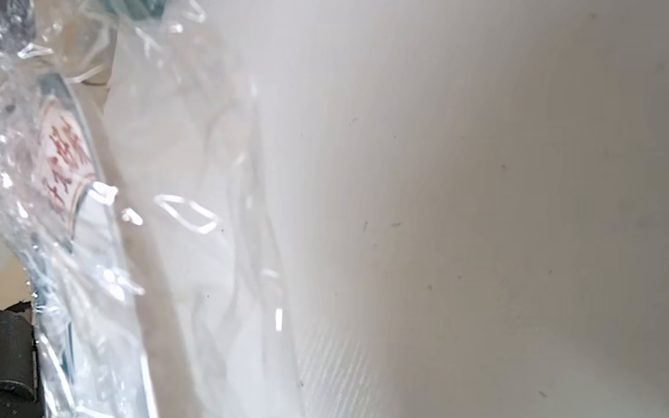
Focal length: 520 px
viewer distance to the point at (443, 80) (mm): 213
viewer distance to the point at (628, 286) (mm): 161
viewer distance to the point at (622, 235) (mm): 164
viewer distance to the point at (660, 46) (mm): 166
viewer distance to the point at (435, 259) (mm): 204
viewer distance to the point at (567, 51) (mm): 184
